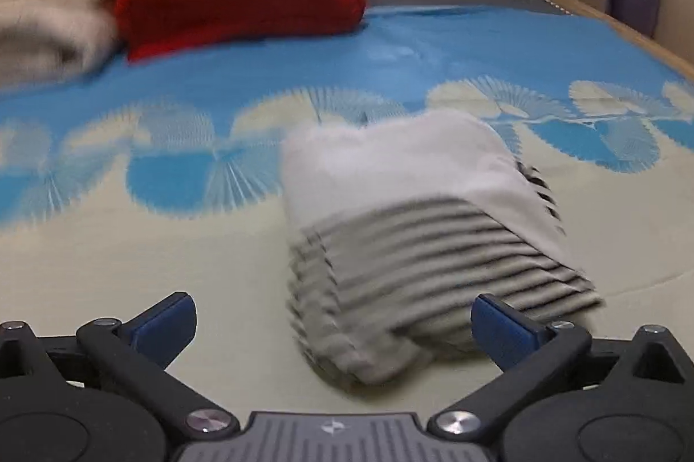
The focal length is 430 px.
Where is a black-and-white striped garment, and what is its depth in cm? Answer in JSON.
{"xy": [385, 287], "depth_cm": 30.1}
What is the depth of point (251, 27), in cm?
90.9
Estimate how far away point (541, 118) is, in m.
0.632
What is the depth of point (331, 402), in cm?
29.1
